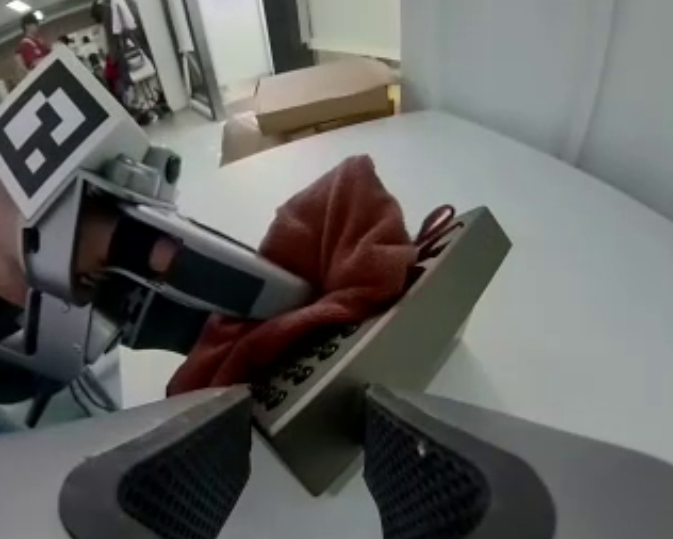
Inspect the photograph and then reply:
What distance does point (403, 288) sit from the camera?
137mm

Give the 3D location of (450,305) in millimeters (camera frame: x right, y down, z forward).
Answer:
(52, 17, 146)

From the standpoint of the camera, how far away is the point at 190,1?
1962 millimetres

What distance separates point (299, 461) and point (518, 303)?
0.25 m

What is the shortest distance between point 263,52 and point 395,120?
2.87 metres

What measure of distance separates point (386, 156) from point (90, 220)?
43.1cm

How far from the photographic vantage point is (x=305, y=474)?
118 mm

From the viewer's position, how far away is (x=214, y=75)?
2.45 m

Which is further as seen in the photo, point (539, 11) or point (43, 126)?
point (539, 11)

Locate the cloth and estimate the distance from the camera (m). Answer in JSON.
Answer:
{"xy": [318, 237], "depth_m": 0.156}

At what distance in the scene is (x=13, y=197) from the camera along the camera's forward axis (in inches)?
3.69

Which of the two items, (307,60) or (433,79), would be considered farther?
(307,60)

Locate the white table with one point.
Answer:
(627, 309)

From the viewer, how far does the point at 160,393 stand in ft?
0.79

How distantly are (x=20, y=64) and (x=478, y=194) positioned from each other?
14.670ft

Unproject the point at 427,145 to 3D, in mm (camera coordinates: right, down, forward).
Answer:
(149, -196, 490)

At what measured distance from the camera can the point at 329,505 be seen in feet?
0.61

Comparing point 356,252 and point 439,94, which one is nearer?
point 356,252

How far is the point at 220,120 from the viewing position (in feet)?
8.89
